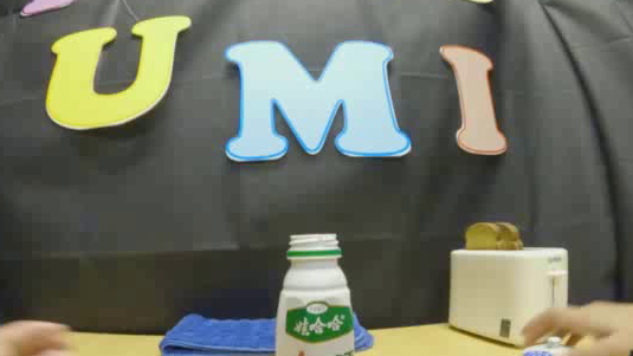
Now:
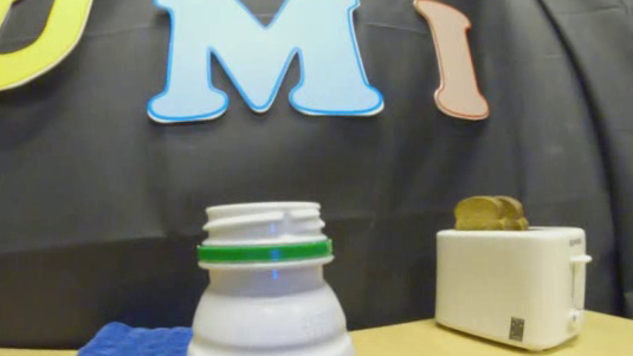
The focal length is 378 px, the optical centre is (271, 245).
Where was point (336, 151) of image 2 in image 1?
[372, 186]
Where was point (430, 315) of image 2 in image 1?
[445, 318]
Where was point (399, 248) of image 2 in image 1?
[423, 264]
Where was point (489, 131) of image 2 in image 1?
[506, 164]
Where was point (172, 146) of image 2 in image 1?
[244, 179]
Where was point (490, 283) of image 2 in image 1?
[488, 292]
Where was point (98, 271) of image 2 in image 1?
[184, 273]
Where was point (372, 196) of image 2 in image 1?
[400, 221]
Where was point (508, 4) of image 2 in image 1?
[529, 38]
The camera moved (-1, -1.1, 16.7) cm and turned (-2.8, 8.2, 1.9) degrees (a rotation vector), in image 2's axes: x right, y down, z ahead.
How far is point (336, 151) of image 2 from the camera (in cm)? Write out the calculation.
Match in image 1: (372, 186)
Lens distortion: too large to triangulate
Depth ≈ 55.4 cm
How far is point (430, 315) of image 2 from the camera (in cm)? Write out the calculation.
Match in image 1: (445, 318)
Lens distortion: too large to triangulate
Depth ≈ 62.1 cm
